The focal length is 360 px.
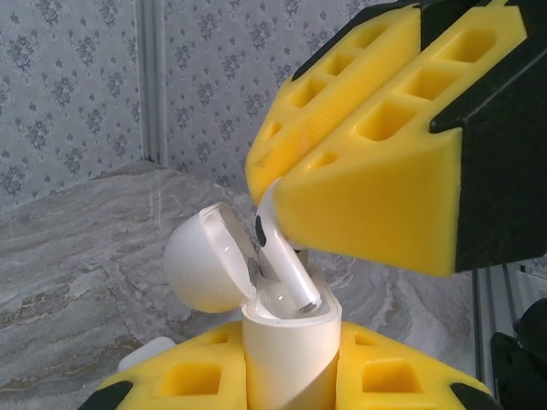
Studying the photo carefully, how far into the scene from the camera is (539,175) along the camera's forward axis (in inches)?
2.73

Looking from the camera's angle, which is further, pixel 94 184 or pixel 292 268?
pixel 94 184

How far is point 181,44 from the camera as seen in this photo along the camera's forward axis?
0.750 m

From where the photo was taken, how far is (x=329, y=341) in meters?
0.069

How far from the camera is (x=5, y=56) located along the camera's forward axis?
21.54 inches

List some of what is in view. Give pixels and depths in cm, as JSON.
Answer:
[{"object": "white charging case", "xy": [289, 352], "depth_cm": 6.7}]

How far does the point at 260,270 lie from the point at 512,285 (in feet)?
2.036

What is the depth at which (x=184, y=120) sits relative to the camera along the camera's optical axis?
82.0 cm

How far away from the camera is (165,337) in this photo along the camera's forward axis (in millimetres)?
379

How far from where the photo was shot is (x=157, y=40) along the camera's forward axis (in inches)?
29.80

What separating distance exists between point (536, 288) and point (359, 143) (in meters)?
0.648

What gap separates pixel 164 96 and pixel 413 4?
79.5cm

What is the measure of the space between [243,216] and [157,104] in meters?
0.361

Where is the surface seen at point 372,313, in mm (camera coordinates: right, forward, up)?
(131, 472, -144)

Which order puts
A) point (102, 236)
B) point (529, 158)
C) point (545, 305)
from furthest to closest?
point (102, 236), point (545, 305), point (529, 158)

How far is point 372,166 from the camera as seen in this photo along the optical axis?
6.5 centimetres

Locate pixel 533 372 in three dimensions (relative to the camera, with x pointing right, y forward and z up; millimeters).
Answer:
(254, 338, -164)

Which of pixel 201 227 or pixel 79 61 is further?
pixel 79 61
